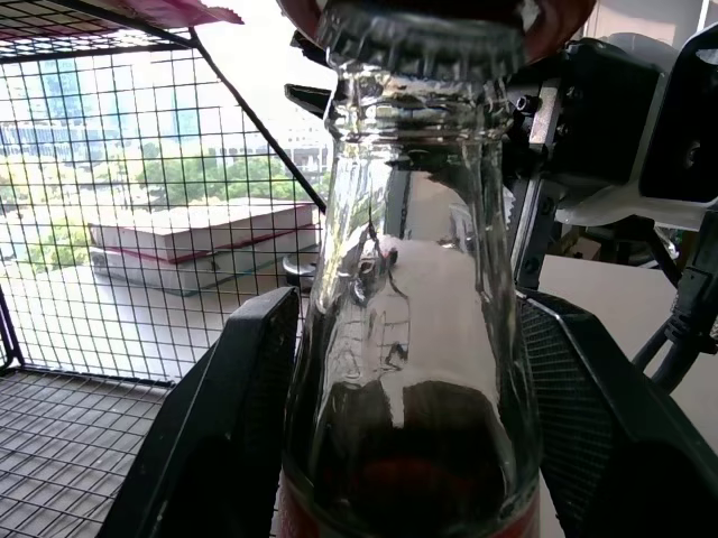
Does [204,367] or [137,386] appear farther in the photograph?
[137,386]

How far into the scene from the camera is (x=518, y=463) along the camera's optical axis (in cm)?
6.7

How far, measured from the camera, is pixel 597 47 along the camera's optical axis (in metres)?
0.126

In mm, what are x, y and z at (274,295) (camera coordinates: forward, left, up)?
(86, 17, -5)

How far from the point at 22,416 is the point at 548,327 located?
304 millimetres

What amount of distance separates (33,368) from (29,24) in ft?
0.750

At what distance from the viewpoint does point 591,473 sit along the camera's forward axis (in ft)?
0.201

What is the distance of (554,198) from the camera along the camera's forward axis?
14.3 centimetres

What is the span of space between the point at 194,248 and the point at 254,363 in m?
0.408

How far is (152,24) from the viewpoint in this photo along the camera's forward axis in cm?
18.6

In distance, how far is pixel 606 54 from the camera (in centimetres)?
12.6

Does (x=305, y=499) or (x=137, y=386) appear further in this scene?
(x=137, y=386)

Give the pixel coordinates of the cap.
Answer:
(421, 34)

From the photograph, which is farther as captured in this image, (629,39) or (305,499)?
(629,39)

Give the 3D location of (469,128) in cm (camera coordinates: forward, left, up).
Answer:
(7.0, -1.7, 2.2)

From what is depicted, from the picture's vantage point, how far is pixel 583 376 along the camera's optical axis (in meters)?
0.065

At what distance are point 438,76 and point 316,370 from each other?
0.048 metres

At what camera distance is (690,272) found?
0.152 metres
